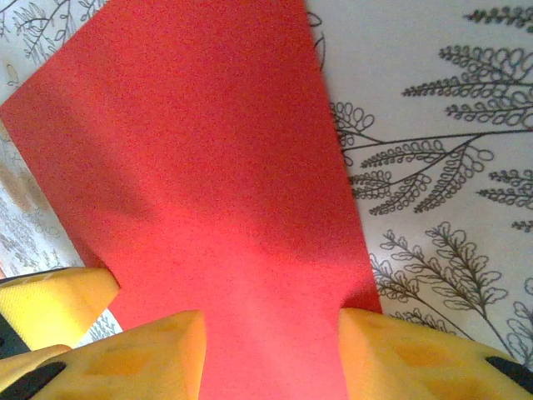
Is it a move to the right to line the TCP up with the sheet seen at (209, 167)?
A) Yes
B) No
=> B
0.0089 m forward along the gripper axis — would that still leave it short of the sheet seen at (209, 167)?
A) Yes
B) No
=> A
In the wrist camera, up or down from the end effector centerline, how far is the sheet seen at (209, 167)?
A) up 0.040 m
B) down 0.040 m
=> A
